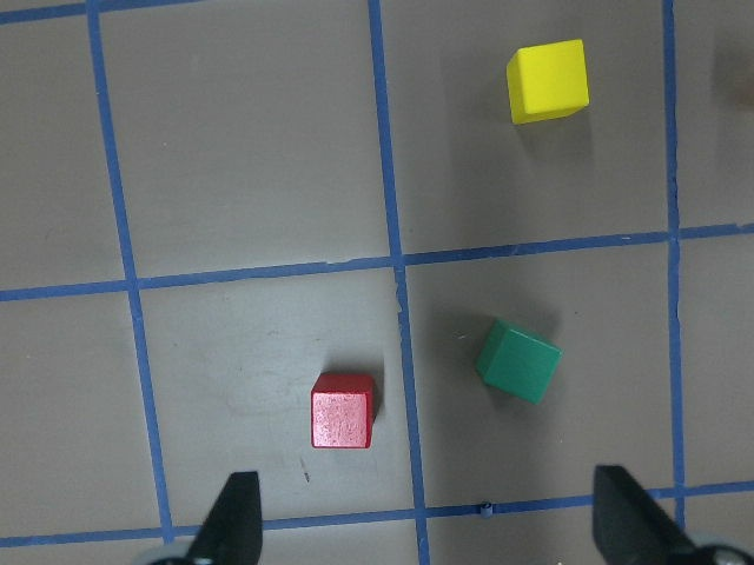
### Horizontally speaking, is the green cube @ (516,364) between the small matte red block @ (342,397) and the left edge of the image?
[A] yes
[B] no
B

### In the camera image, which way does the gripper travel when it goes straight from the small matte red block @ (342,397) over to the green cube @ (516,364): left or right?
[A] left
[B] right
B

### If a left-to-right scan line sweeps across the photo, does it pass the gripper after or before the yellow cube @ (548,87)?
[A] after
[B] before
B

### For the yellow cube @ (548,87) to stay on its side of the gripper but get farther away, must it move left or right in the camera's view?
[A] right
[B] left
A

